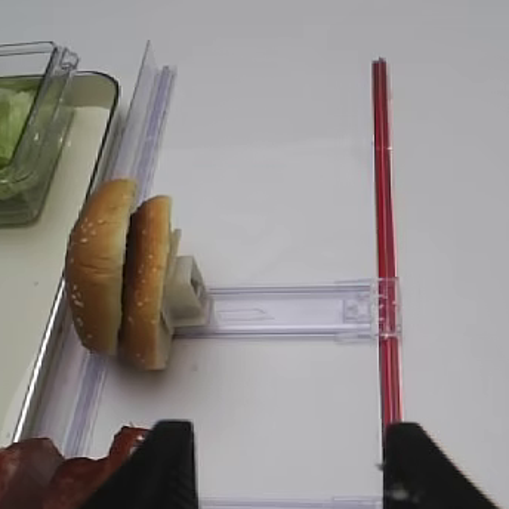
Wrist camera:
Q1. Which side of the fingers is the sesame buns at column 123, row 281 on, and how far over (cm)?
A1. 7.9 cm left

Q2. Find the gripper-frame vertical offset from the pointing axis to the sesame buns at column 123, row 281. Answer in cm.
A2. 6.1 cm down

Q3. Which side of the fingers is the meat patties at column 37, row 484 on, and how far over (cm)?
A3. 10.6 cm left

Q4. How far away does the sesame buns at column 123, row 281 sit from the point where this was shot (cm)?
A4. 34.7 cm

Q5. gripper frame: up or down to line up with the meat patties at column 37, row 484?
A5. down

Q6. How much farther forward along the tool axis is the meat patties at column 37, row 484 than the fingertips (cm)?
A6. 14.9 cm

